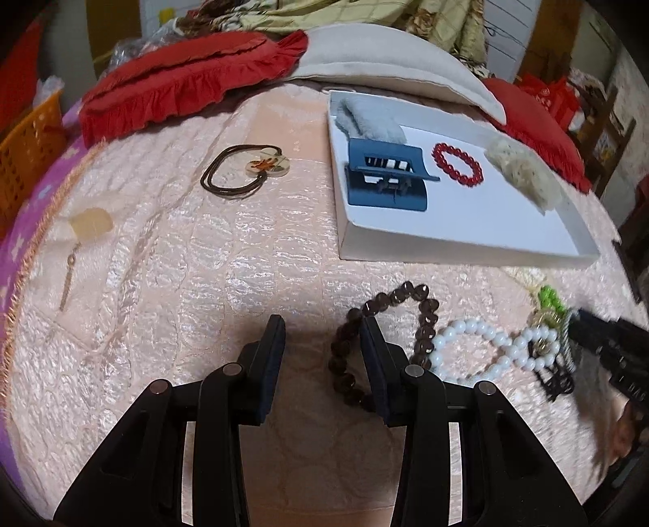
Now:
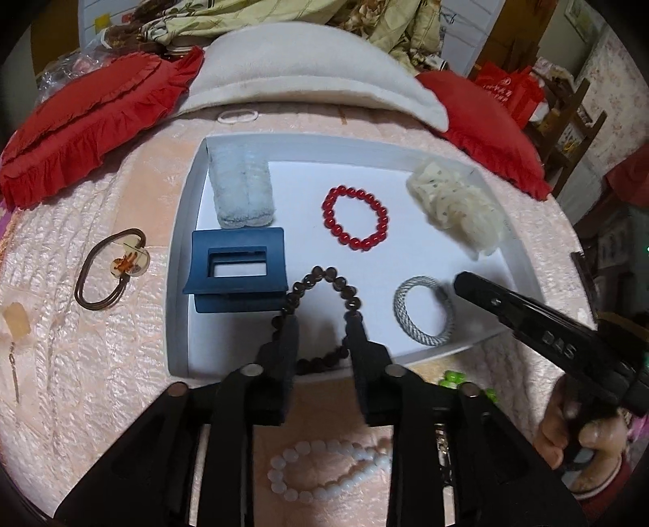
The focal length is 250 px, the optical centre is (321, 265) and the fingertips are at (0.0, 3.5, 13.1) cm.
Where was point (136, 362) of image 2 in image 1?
[277, 242]
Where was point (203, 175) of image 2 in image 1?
[331, 119]
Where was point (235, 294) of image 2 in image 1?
[388, 187]
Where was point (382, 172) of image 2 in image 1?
[465, 144]
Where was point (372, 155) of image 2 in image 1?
[458, 129]
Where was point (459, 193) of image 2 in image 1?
[527, 159]
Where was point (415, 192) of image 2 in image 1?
[492, 160]
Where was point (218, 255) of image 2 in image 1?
[370, 159]
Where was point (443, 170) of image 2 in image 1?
[511, 145]
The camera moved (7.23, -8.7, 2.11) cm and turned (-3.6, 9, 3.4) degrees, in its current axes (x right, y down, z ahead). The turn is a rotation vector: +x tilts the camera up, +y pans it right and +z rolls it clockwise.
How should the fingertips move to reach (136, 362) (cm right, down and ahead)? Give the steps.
Same point in image 1: (277, 242)
Lens distortion: too large to triangulate
Estimated depth: about 12.5 cm
Right of the camera: about -12.4 cm
Down from the camera: about 6.6 cm
From the fingertips = (right, down, depth) - fingertips = (-12.4, 6.6, 12.5) - (0.0, 3.5, 13.1) = (-12.4, 3.1, -0.6) cm
Between the fingers? no
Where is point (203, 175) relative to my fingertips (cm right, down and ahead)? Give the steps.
Same point in image 1: (331, 119)
Lens distortion: too large to triangulate
Estimated depth: about 20.0 cm
Right of the camera: about -10.7 cm
Down from the camera: about -8.2 cm
From the fingertips = (right, down, depth) - fingertips = (-10.7, -8.2, 20.0) - (0.0, 3.5, 13.1) = (-10.7, -11.7, 6.9) cm
Between the fingers? no
